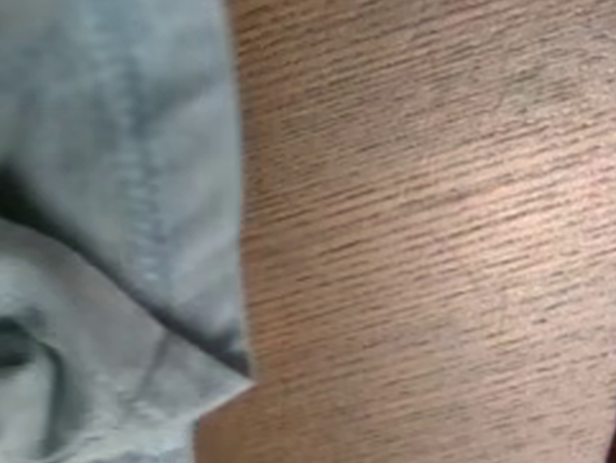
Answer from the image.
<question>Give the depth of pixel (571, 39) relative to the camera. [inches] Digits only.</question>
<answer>6.0</answer>
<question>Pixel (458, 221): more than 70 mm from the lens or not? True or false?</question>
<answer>True</answer>
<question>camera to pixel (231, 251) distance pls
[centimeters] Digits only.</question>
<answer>15.0</answer>
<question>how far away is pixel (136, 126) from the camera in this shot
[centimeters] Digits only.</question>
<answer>13.4</answer>
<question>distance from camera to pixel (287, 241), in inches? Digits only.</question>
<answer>6.4</answer>
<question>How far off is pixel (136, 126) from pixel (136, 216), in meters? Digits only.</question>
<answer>0.015</answer>
